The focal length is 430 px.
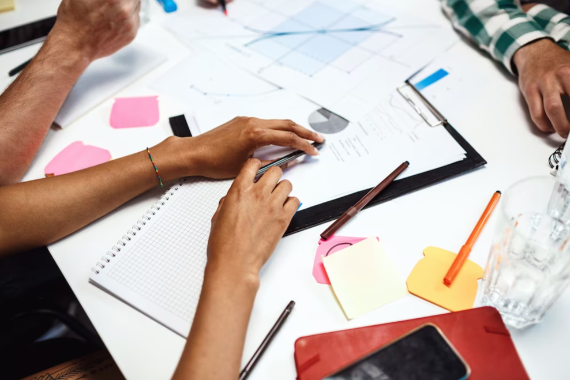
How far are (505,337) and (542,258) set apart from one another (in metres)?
0.12

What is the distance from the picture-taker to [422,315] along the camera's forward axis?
65cm

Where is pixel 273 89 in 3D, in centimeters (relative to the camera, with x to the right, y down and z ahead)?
(-3, -24, 104)

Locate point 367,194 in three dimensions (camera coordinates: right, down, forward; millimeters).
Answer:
(150, 8, 794)

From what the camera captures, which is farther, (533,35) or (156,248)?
(533,35)

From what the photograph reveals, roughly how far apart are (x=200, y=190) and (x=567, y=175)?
652mm

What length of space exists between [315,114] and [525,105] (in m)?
0.46

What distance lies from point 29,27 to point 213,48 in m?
0.56

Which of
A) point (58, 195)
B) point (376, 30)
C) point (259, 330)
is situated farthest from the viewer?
point (376, 30)

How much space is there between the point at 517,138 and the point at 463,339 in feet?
1.62

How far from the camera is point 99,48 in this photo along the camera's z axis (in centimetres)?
105

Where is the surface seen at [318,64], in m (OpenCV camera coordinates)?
(0.08, -0.31, 1.09)

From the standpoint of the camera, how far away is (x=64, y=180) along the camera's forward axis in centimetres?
80

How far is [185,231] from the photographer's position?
2.48 ft

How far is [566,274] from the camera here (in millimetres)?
566

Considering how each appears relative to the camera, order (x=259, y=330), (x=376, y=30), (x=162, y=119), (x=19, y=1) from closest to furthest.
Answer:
(x=259, y=330), (x=162, y=119), (x=376, y=30), (x=19, y=1)

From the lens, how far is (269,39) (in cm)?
117

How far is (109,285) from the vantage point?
0.70 meters

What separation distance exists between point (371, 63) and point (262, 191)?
20.4 inches

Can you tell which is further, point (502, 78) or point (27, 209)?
point (502, 78)

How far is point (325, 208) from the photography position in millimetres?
788

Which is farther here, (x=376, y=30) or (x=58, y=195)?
(x=376, y=30)

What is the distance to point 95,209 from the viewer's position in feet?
2.60
